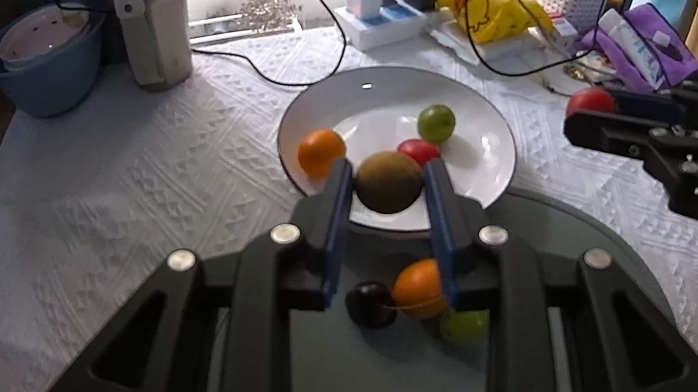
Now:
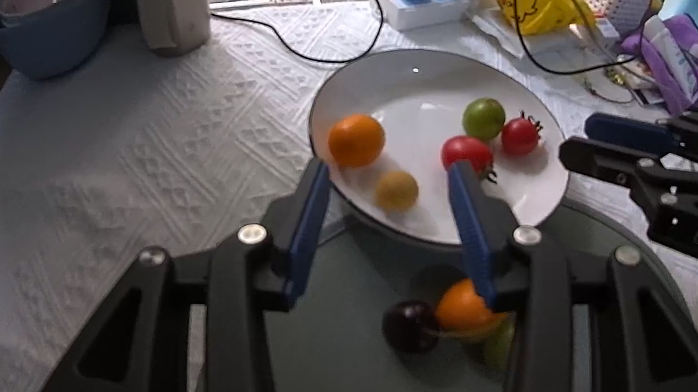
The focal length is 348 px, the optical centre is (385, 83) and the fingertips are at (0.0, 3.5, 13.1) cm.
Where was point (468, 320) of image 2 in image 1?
[420, 296]
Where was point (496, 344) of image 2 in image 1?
[448, 318]
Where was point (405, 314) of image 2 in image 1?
[361, 291]
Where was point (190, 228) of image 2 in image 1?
[183, 234]
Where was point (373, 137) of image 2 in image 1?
[336, 147]
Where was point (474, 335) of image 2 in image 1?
[426, 309]
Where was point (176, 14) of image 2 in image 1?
[161, 53]
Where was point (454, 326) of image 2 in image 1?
[407, 301]
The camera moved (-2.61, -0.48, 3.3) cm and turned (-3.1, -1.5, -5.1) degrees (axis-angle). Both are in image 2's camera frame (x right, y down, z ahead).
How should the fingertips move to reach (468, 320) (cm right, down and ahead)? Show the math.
Match in image 1: (420, 296)
Lens distortion: too large to triangulate
Depth by eye ≈ 12.7 cm
Right of the camera ≈ 3.8 cm
Down from the camera ≈ 10.7 cm
From the fingertips = (right, down, depth) - fingertips = (3.8, 10.7, 12.7) - (0.0, 3.5, 13.1) = (3.8, 7.2, -0.4) cm
Would the fingertips close on that exact spot? no
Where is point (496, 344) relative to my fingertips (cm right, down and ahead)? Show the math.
Match in image 1: (448, 318)
Lens distortion: too large to triangulate
Depth by eye ≈ 12.2 cm
Right of the camera ≈ 5.2 cm
Down from the camera ≈ 12.2 cm
From the fingertips = (right, down, depth) - fingertips = (5.2, 12.2, 12.2) - (0.0, 3.5, 13.1) = (5.2, 8.7, -0.9) cm
Would the fingertips close on that exact spot? no
